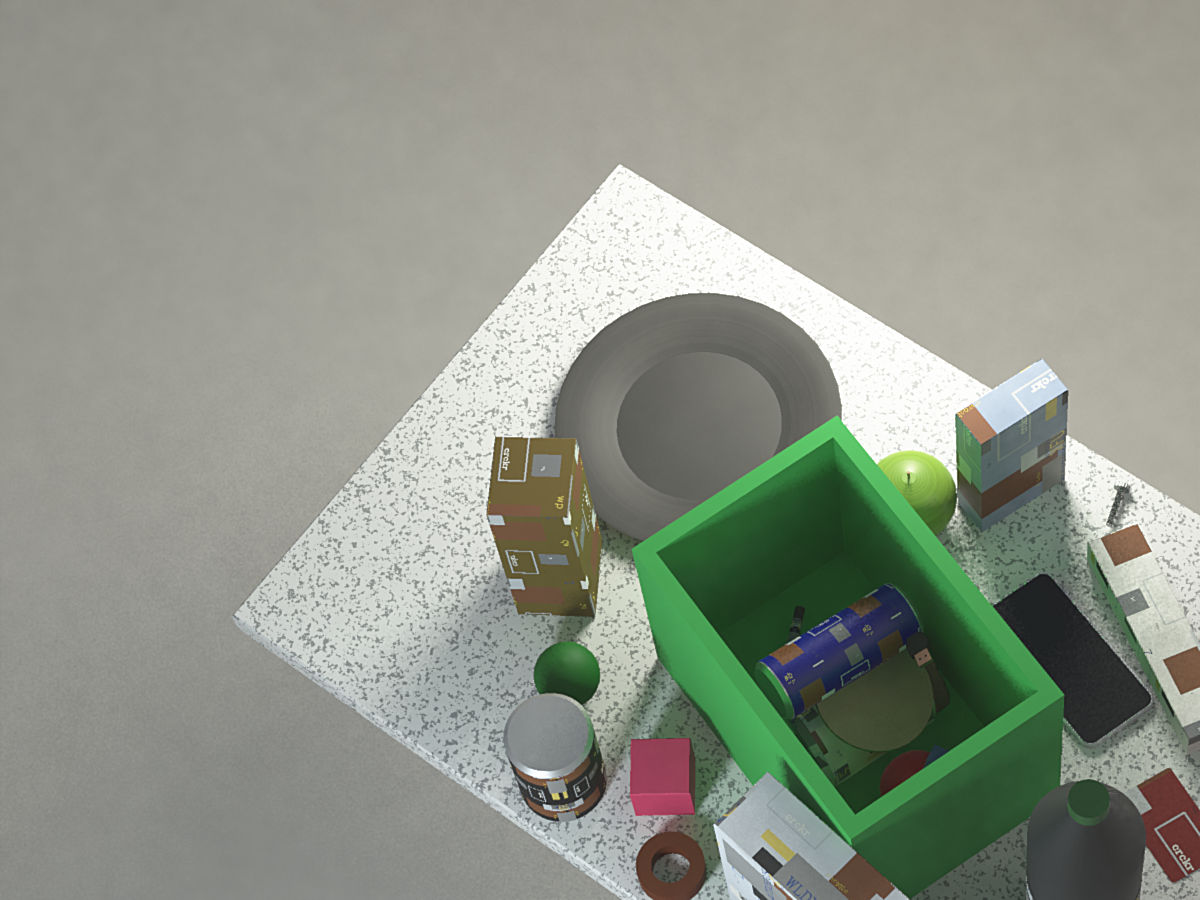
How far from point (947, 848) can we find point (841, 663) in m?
0.176

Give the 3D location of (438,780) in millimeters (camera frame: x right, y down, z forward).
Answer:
(-177, 363, 3603)

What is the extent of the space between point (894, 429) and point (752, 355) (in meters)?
0.145

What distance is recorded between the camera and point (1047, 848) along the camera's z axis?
2.423 m

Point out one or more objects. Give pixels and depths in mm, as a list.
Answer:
- box [545, 526]: 2666 mm

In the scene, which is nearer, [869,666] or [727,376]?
[869,666]

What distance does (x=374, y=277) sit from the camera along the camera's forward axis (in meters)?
3.902

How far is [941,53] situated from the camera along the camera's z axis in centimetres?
395.7

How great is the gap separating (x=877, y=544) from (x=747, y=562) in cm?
10.9

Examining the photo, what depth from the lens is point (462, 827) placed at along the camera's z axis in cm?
357.5

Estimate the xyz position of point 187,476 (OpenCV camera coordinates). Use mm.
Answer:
(-479, 31, 3809)

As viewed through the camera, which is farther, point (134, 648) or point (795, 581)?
point (134, 648)

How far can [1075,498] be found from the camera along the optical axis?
111.23 inches

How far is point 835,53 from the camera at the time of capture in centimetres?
397.3

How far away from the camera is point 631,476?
9.434 feet

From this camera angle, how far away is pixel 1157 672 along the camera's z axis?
2708 millimetres

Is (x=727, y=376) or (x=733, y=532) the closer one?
(x=733, y=532)

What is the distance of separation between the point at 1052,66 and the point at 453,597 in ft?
4.603
